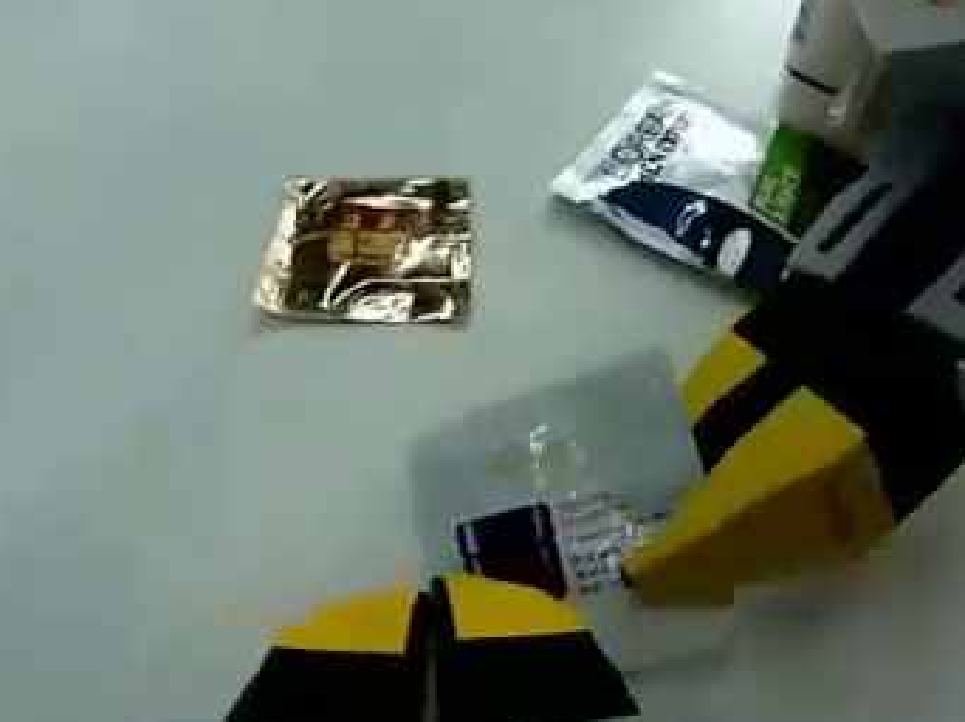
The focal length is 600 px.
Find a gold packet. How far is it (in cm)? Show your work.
Position in the image: (368, 252)
Endpoints: (269, 251), (469, 251)
Size in pixels = 469 - 269 = 200 px
Actual size ≈ 6.4 cm
Distance = focal length · actual size / size in pixels = 600 · 6.4 / 200 = 19.2 cm
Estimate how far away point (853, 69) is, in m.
0.184
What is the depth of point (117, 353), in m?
0.164
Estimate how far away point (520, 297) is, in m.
0.173
